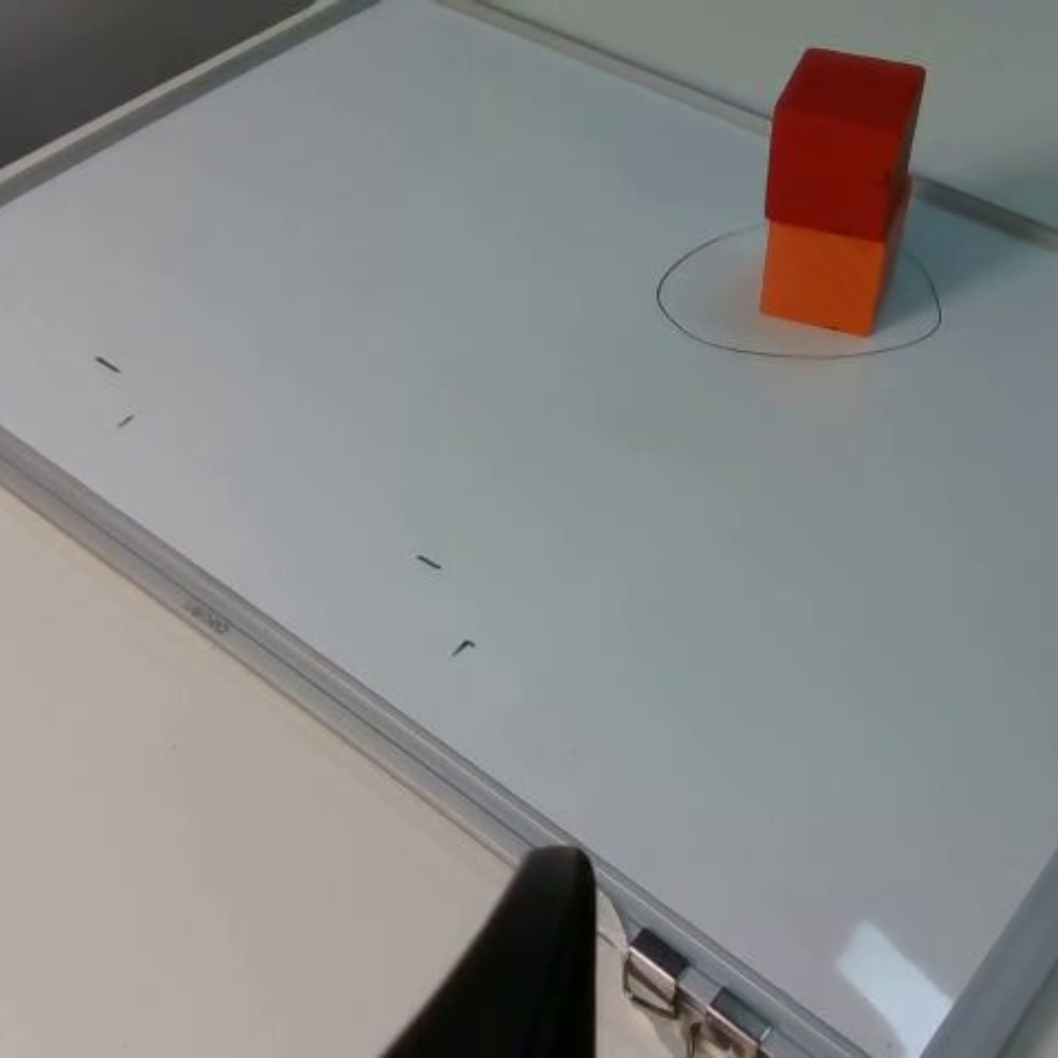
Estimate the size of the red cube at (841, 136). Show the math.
Real size ≈ 6.9 cm
Edge pixels: (824, 230), (857, 55)
Apparent size = √((857 - 824)² + (230 - 55)²) = 178 px
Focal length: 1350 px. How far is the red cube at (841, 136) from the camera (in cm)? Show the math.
Depth = focal length × real size / apparent size = 1350 × 6.9 / 178 = 52.3 cm
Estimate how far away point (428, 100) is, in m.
0.732
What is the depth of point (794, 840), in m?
0.433
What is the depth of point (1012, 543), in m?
0.514
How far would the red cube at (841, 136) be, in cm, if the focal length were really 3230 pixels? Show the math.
Depth = focal length × real size / apparent size = 3230 × 6.9 / 178 = 125.2 cm
